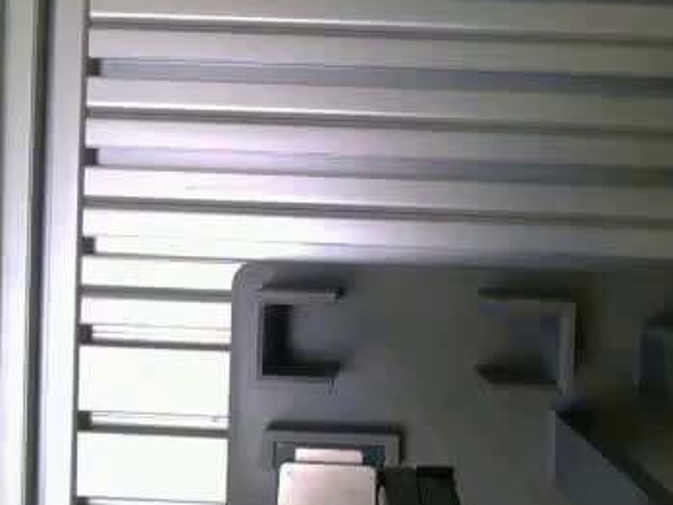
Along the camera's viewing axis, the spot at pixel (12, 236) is 13.5 inches out.
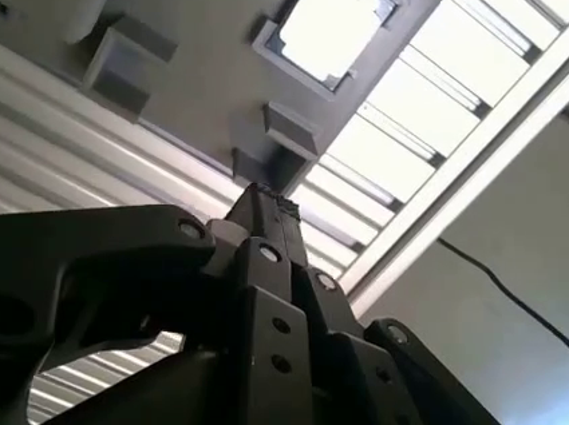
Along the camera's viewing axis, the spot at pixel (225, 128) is 12.6 inches out.
